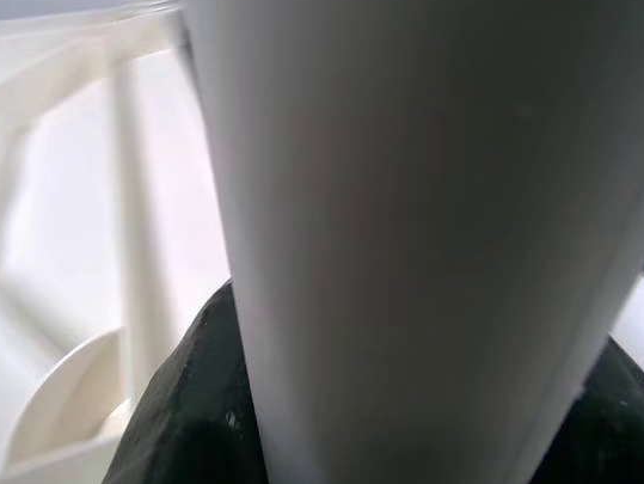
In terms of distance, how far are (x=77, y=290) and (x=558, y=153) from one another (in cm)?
17.5

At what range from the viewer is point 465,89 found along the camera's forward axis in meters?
0.044

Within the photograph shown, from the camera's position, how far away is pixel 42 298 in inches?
7.01

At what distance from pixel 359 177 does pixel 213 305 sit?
3.3cm

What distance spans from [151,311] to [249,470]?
110 millimetres

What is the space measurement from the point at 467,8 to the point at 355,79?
12mm

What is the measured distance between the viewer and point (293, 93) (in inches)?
1.88

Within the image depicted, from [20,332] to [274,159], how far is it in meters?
0.152

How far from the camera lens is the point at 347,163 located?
0.049 m

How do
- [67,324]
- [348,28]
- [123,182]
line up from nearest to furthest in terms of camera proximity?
[348,28]
[67,324]
[123,182]

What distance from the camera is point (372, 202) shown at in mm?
50

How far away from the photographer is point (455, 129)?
0.150ft

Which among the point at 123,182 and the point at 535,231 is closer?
the point at 535,231

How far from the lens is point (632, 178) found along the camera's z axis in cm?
5.5

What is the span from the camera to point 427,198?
0.049 meters

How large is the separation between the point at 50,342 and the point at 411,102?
6.16 inches

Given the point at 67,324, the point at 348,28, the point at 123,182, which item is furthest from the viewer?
the point at 123,182

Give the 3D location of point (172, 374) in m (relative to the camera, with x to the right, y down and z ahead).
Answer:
(-0.019, 0.017, 0.062)

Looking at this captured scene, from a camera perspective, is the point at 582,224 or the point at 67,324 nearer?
the point at 582,224

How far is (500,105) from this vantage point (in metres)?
0.045

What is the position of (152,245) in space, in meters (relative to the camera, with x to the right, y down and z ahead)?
(-0.067, 0.001, 0.192)

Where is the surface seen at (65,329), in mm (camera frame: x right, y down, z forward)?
(-86, 29, 164)
